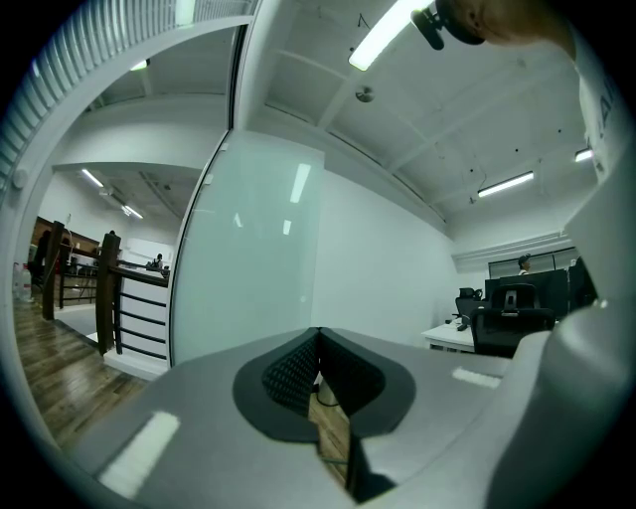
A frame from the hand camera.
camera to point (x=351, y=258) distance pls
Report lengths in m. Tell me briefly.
Approximately 1.62m.
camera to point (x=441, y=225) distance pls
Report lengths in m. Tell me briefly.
Approximately 3.48m.
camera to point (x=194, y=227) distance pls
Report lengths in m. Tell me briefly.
Approximately 0.80m.
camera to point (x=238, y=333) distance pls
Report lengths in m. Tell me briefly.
Approximately 0.80m.
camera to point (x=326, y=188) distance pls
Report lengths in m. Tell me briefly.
Approximately 1.66m.
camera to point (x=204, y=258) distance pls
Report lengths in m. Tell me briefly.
Approximately 0.80m.
